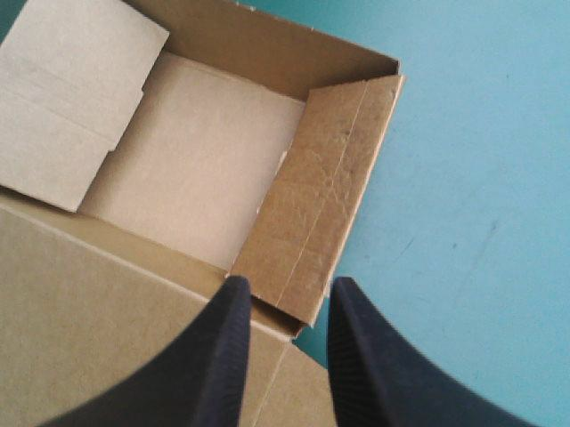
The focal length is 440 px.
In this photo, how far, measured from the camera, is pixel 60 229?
30.0 cm

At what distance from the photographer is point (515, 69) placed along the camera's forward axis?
41.4cm

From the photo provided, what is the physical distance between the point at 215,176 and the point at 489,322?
262 millimetres

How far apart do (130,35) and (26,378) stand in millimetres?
267

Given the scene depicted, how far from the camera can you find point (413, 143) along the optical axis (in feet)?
1.32

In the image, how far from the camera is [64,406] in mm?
274

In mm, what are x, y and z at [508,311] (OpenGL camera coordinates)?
(183, -98, -364)

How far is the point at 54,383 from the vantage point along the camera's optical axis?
10.88 inches

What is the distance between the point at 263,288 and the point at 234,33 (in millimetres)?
203

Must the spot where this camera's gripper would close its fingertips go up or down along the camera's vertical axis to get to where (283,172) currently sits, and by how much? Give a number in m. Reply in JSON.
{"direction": "up", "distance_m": 0.049}

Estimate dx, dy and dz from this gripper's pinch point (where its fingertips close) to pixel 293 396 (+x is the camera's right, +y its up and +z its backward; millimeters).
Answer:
(4, -95, -153)

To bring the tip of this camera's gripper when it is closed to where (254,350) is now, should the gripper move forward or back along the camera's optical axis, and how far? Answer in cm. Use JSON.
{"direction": "forward", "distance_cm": 14.7}

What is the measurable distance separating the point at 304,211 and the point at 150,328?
0.416 ft

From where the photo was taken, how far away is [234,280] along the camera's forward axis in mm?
114

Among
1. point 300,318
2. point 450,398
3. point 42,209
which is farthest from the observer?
point 42,209

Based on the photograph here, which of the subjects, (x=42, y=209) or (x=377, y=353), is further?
(x=42, y=209)

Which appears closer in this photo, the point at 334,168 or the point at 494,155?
the point at 334,168

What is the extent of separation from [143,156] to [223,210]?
0.09 m

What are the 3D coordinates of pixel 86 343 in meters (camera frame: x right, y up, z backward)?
(-0.124, -0.095, -0.280)

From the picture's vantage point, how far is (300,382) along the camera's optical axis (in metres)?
0.28

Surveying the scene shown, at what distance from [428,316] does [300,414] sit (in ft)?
0.47

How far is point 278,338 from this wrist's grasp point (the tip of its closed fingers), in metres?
0.16

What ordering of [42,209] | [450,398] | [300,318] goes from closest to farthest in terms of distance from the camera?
[450,398] → [300,318] → [42,209]

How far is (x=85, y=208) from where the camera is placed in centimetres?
39.6

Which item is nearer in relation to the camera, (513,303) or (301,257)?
(301,257)

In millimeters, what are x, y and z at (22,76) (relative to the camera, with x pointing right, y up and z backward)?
(-190, 85, -323)

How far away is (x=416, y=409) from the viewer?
6.3 cm
